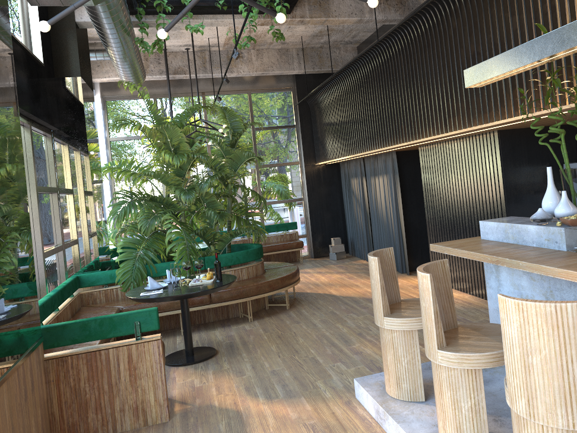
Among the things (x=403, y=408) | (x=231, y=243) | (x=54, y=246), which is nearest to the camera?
(x=403, y=408)

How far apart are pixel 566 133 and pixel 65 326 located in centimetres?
543

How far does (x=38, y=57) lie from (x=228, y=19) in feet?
7.80

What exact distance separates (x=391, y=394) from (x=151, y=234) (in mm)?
4539

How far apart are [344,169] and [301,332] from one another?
571 centimetres

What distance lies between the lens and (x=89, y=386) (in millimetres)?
4063

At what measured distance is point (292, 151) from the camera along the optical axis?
1165cm

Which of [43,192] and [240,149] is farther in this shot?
[240,149]

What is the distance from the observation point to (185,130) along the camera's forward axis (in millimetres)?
11193

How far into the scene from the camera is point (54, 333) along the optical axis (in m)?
4.03

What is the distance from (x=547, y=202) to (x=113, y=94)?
926 centimetres

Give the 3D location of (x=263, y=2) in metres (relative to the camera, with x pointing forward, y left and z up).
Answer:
(6.29, 0.31, 2.60)

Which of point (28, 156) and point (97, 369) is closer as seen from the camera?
point (97, 369)

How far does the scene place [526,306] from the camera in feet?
6.58

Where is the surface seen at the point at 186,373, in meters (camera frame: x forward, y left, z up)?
(5.20, 0.94, -1.47)

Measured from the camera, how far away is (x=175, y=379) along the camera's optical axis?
508 centimetres

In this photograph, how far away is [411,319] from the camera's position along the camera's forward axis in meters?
3.44

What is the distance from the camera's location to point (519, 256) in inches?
129

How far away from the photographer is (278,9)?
5796 millimetres

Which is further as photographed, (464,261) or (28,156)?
(464,261)

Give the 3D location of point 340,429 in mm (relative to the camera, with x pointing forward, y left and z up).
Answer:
(3625, -356, -1421)

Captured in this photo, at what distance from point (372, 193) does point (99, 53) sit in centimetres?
528

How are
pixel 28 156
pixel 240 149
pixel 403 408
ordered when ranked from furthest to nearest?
pixel 240 149 > pixel 28 156 > pixel 403 408
